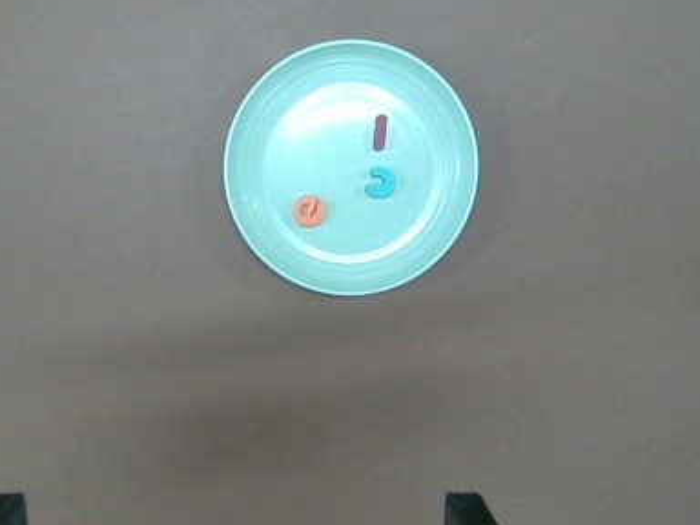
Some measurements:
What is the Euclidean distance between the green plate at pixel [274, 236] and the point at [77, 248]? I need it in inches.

6.4 in

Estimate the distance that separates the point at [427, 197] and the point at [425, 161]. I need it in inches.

1.1 in

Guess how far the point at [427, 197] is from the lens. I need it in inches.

22.6 in

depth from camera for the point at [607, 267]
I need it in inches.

23.8 in

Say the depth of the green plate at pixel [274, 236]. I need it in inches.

22.1 in

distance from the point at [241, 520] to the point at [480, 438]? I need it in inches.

8.4 in

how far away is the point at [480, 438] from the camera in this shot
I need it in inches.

24.1 in

